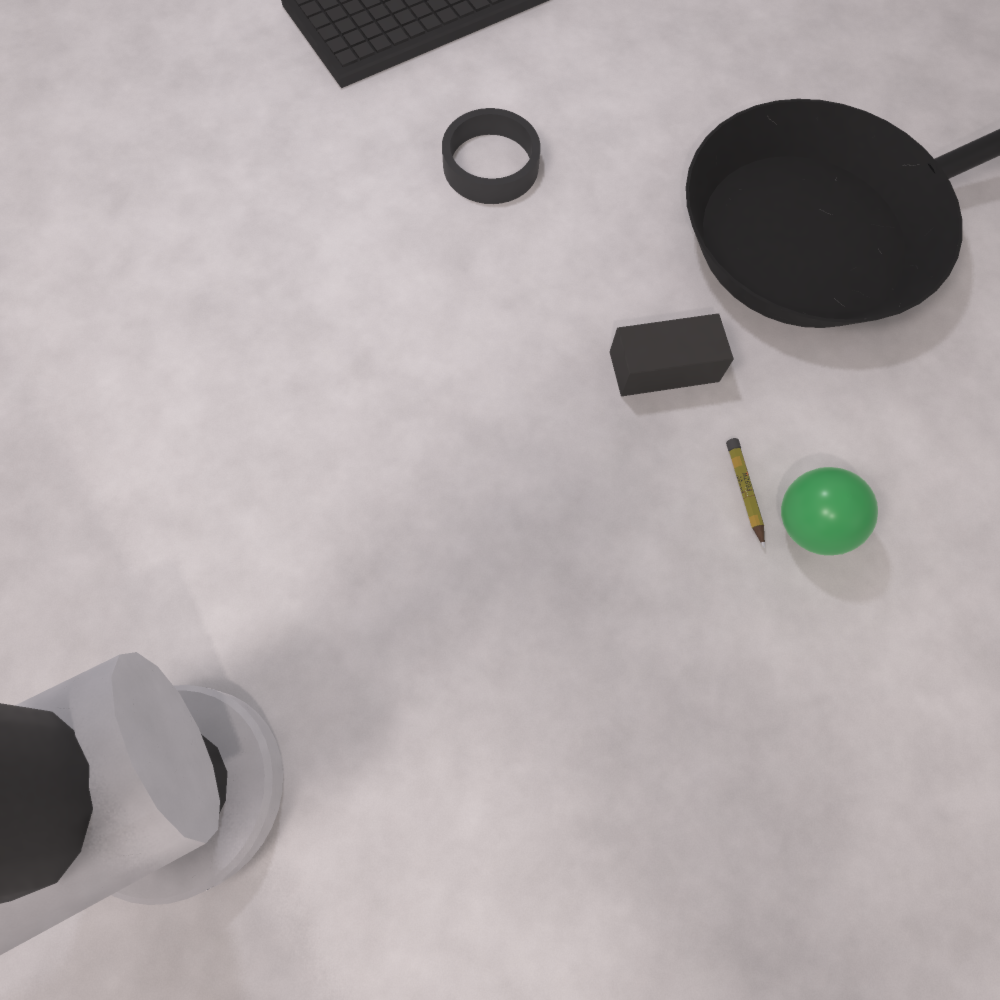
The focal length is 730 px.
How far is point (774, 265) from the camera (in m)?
0.661
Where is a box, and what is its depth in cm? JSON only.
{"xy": [670, 354], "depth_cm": 58.6}
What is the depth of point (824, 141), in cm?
69.3
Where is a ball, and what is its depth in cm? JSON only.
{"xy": [829, 511], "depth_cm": 52.0}
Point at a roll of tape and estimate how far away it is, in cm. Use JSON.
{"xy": [498, 127], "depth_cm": 70.0}
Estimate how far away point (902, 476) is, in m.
0.599
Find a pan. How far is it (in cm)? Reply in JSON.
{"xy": [826, 211], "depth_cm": 68.3}
